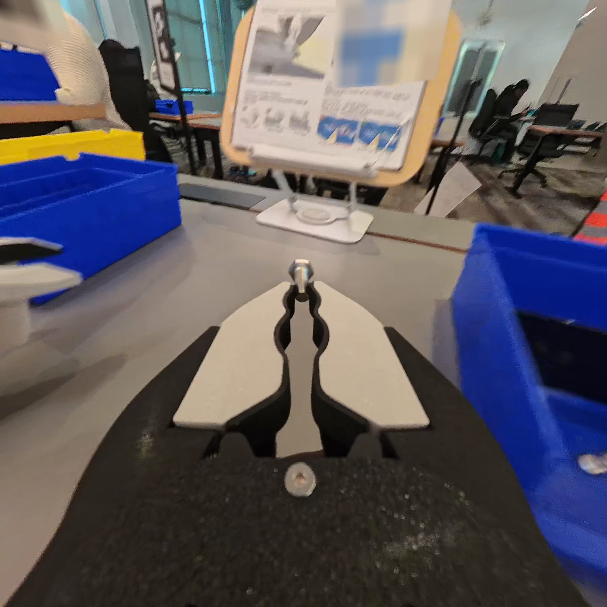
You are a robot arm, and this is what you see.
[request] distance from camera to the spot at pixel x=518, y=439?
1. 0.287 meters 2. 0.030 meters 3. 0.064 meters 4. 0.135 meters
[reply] 4
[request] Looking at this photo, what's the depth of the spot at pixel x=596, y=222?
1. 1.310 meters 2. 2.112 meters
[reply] 1
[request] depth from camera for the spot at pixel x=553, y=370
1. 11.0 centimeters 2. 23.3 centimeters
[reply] 2
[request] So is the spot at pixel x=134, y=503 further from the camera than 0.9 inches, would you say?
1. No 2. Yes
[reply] 2
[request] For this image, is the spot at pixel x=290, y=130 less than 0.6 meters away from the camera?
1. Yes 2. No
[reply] 1
